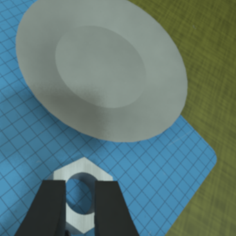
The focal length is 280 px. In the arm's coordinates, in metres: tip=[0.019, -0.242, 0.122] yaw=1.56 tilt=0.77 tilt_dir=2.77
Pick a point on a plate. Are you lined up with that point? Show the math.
Plate: pixel (101, 65)
Where the gripper would land if it went straight down: (56, 212)
Gap right in the picture ≈ 0.036 m
Gap up in the picture ≈ 0.122 m
Picture right, in the arm's axes = (cos(yaw), sin(yaw)) = (cos(1.56), sin(1.56)) = (0.011, 1.000)
Picture up, in the arm's axes = (-sin(yaw), cos(yaw)) = (-1.000, 0.011)
Move = gap right × picture right + gap up × picture up = 0.036 × (0.011, 1.000) + 0.122 × (-1.000, 0.011) = (-0.122, 0.037) m
Goal = tip + move = (0.019, -0.242) + (-0.122, 0.037) = (-0.103, -0.205) m
Distance to move = √((-0.122)² + 0.037²) = 0.127 m
Lined up (within 0.02 m)? 0.127 ≥ 0.02, so no
